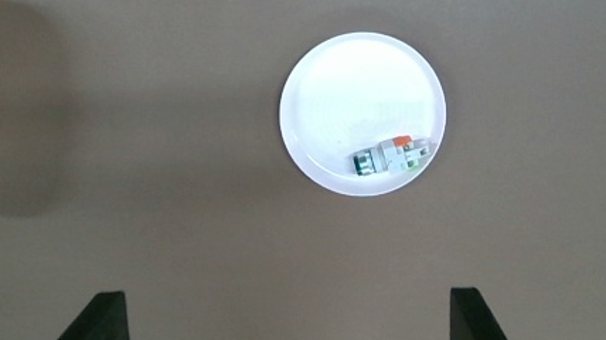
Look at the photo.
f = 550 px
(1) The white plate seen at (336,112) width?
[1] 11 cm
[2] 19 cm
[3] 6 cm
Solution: [2]
